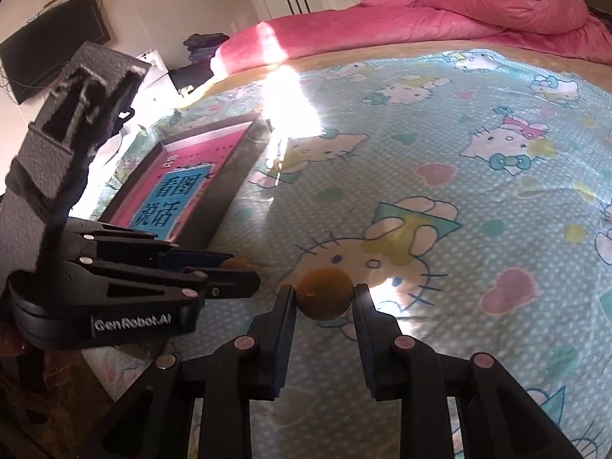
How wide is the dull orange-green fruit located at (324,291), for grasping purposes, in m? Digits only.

0.025

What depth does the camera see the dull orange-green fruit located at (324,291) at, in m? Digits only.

0.109

